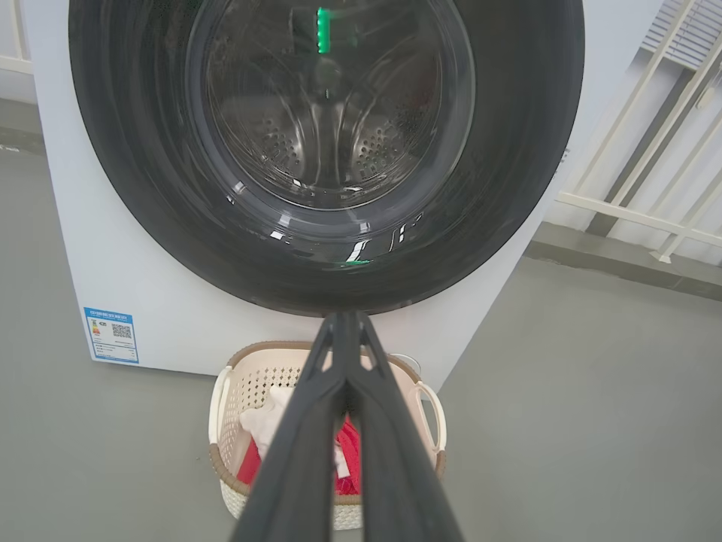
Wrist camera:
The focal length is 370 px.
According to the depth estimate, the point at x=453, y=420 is 27 inches from the camera.
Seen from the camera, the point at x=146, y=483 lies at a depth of 18 inches.
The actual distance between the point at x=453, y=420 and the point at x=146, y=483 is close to 20 inches.
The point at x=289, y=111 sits 16 inches from the camera.
